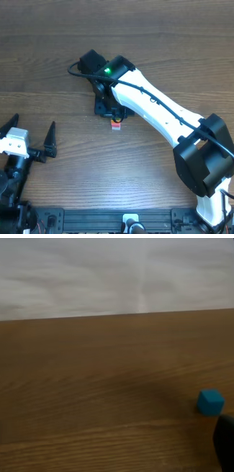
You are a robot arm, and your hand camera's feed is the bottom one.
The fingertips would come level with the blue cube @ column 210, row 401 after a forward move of 20 cm.
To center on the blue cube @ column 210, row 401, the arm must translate right.
